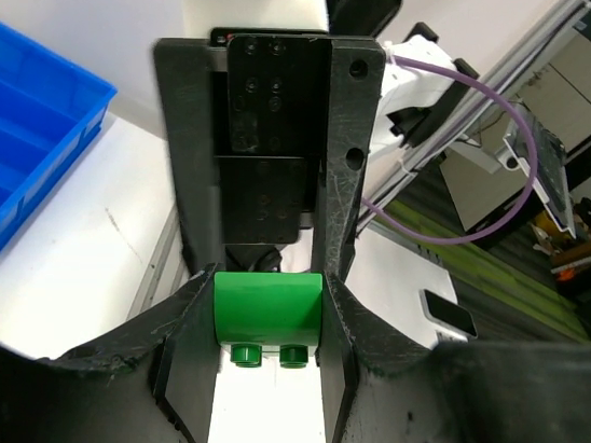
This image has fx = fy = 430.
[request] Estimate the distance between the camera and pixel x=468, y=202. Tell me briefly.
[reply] Close to 3626 millimetres.
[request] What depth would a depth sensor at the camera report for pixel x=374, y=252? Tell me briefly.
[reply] Around 907 millimetres.
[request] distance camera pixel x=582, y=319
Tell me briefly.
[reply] 3769 millimetres.
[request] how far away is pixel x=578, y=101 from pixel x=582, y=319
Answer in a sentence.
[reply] That's roughly 1932 millimetres.
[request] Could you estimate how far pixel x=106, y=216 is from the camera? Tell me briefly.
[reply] Looks like 587 millimetres.
